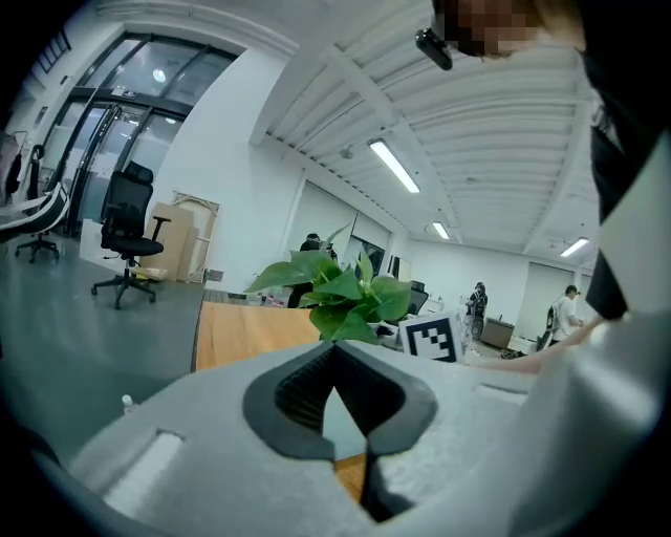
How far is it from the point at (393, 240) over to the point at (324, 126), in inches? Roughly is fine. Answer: About 160 inches.
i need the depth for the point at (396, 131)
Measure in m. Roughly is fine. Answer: About 1.40 meters.
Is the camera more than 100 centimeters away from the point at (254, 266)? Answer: Yep.
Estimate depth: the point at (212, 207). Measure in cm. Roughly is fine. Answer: Roughly 199 centimeters from the viewpoint.
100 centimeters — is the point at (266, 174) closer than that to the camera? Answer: Nope.
